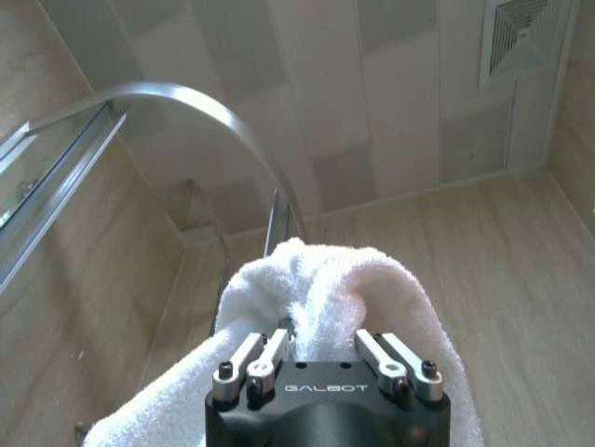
Q1. whats closer to the camera the point at column 573, row 265 or the point at column 148, row 136
A1. the point at column 573, row 265

Q2. Tell me the distance between the point at column 148, row 136 and the point at column 470, row 166. (Unit: feet) Roughly is fine.
A2. around 6 ft

Q3. In this picture, how far from the camera is the point at column 281, row 30 (feet)? Roughly is fine.
A3. around 4 ft

Q4. distance from camera to the point at column 470, row 166 (feet)? Roughly is fine.
A4. around 5 ft

Q5. Which of the point at column 20, row 150 and the point at column 37, row 205 is at the greater distance from the camera?
A5. the point at column 20, row 150

Q6. Find the distance between the point at column 18, row 78 and the camera. (Unit: feet) Roughly is fine.
A6. around 4 ft

